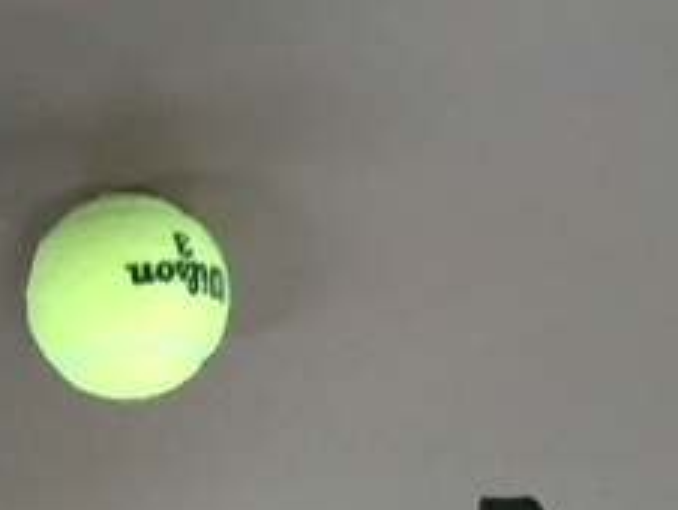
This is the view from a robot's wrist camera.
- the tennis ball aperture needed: 2.5 in
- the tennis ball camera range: 14.0 in
